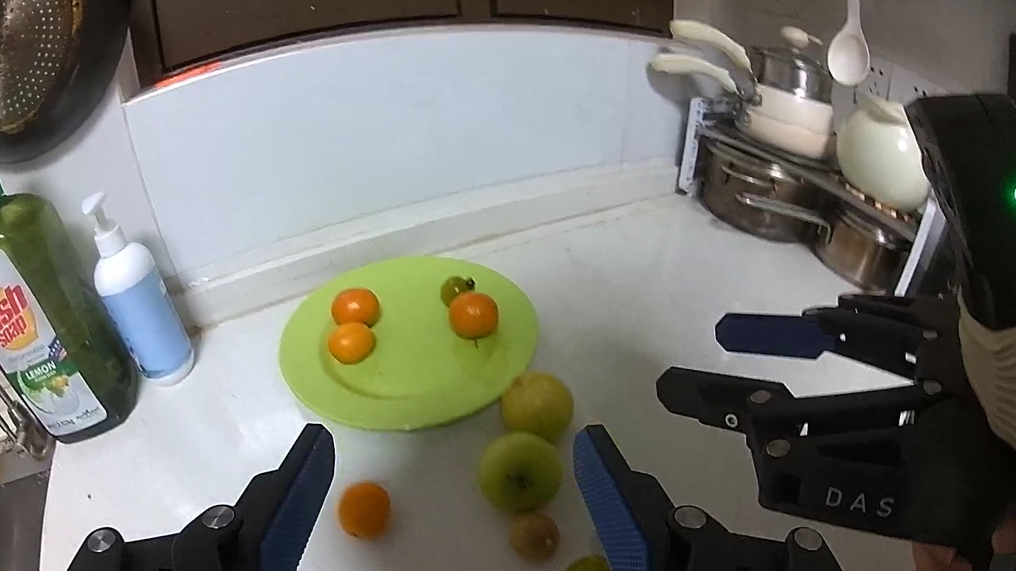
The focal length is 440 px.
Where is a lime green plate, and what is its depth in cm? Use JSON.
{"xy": [409, 391], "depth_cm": 33.3}
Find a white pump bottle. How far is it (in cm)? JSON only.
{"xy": [139, 306], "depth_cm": 29.6}
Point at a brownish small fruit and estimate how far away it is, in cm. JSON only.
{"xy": [534, 535], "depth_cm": 21.6}
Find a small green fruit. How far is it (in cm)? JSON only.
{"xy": [456, 286], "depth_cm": 40.1}
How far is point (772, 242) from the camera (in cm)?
51.4
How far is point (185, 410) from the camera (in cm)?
32.8
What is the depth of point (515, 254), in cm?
49.6
